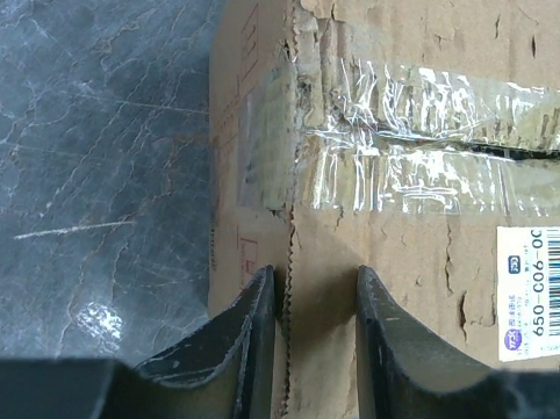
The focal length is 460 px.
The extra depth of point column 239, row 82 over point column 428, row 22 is 4.5 centimetres.
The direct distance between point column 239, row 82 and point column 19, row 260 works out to 18.5 centimetres.
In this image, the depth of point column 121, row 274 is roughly 30.0 centimetres.
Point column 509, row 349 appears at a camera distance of 15.8 centimetres.
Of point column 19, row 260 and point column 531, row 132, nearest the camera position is point column 531, row 132.
